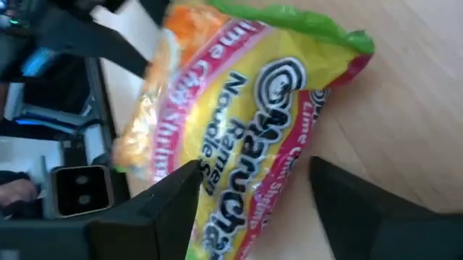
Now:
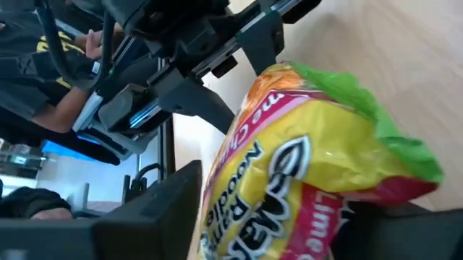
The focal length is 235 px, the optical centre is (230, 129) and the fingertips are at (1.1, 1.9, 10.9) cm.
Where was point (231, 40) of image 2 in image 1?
out of view
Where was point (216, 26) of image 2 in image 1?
out of view
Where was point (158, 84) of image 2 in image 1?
[41, 24]
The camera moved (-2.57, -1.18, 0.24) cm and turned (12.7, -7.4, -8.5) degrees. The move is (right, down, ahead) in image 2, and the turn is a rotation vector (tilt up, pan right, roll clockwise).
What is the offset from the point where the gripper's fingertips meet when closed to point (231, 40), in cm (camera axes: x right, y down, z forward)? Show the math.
Same point in image 1: out of view, so can't triangulate
Estimated depth: about 14.9 cm
Right of the camera = (x - centre x) * depth / focal length = (231 - 230) * 14.9 / 235 = 0.1 cm
Down from the camera = (y - centre y) * depth / focal length = (40 - 129) * 14.9 / 235 = -5.6 cm
From the fingertips = (right, down, depth) - fingertips = (0.1, -5.6, 14.9) - (1.1, 1.9, 10.9) = (-1.0, -7.5, 4.0) cm
Between the fingers? no
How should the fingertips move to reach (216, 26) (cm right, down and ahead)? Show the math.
Same point in image 1: out of view, so can't triangulate
Estimated depth: about 14.2 cm
Right of the camera = (x - centre x) * depth / focal length = (216 - 230) * 14.2 / 235 = -0.8 cm
Down from the camera = (y - centre y) * depth / focal length = (26 - 129) * 14.2 / 235 = -6.2 cm
From the fingertips = (right, down, depth) - fingertips = (-0.8, -6.2, 14.2) - (1.1, 1.9, 10.9) = (-1.9, -8.1, 3.3) cm
Between the fingers? no
